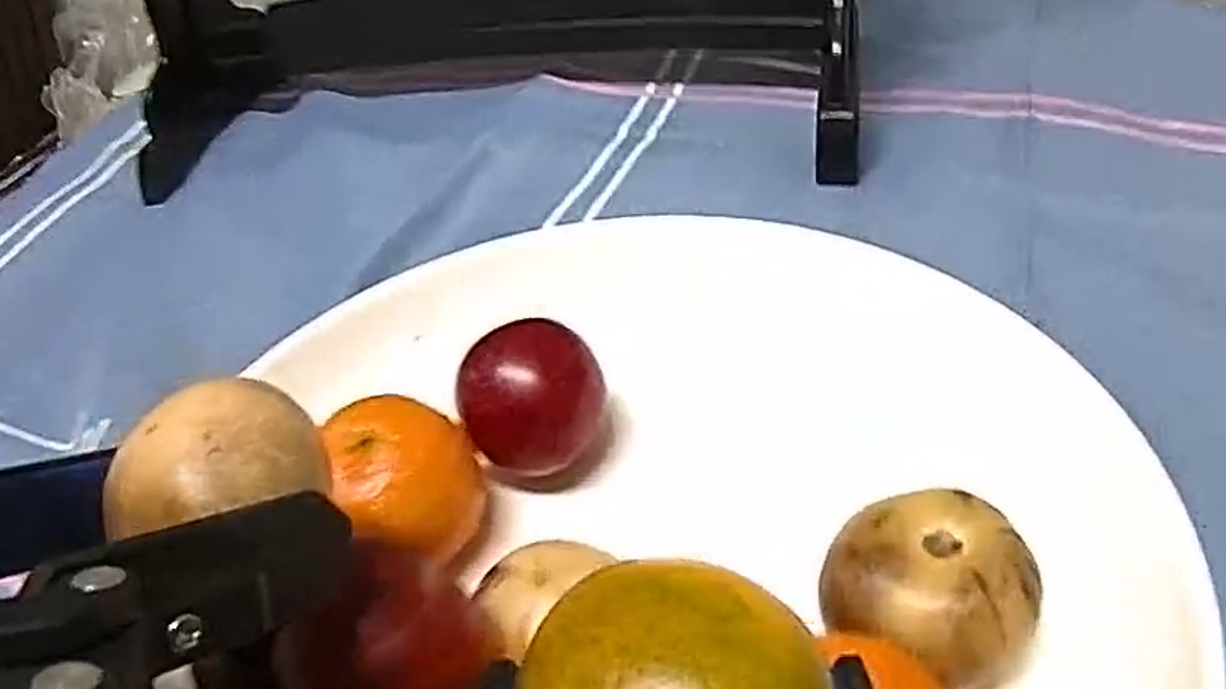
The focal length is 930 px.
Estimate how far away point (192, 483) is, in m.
0.128
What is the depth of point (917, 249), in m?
0.309
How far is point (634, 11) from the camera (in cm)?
38.5
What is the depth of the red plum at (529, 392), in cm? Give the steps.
Real size ≈ 4.2 cm
Endpoints: (497, 327), (572, 477)
Apparent size = √((572 - 497)² + (477 - 327)²) = 168 px
Distance from the camera = focal length × real size / apparent size = 930 × 4.2 / 168 = 23.2 cm
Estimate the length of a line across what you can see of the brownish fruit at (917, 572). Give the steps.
Real size ≈ 4.6 cm
Endpoints: (839, 527), (1034, 640)
Apparent size = √((1034 - 839)² + (640 - 527)²) = 225 px
